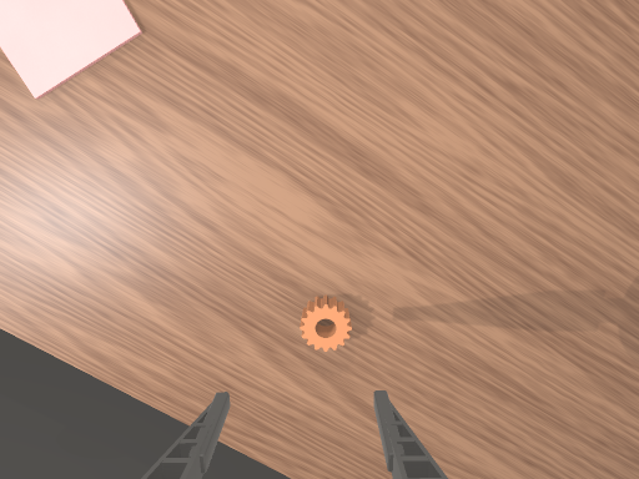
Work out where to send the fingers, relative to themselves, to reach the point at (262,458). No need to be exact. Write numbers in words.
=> four centimetres left / thirteen centimetres down / eight centimetres forward
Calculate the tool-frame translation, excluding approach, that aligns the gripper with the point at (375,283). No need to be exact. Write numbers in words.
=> five centimetres right / two centimetres up
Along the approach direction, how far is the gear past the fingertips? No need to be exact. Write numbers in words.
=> eight centimetres
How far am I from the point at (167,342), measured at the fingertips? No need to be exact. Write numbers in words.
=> fourteen centimetres
